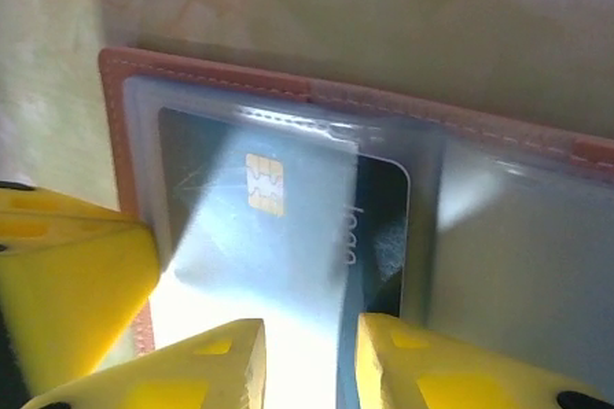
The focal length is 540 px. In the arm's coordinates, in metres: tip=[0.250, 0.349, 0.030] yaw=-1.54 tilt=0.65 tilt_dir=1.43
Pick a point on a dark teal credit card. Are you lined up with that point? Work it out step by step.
Dark teal credit card: at (274, 216)
Spot straight below the gripper: (349, 307)
Gap right in the picture ≈ -0.017 m
Gap up in the picture ≈ 0.016 m
Picture right, in the arm's axes = (cos(yaw), sin(yaw)) = (cos(-1.54), sin(-1.54)) = (0.031, -1.000)
Picture up, in the arm's axes = (-sin(yaw), cos(yaw)) = (1.000, 0.031)
Move = gap right × picture right + gap up × picture up = -0.017 × (0.031, -1.000) + 0.016 × (1.000, 0.031) = (0.015, 0.017) m
Goal = tip + move = (0.250, 0.349) + (0.015, 0.017) = (0.265, 0.366) m
Length of the move = √(0.015² + 0.017²) = 0.023 m
Lined up (within 0.02 m)? 0.023 ≥ 0.02, so no
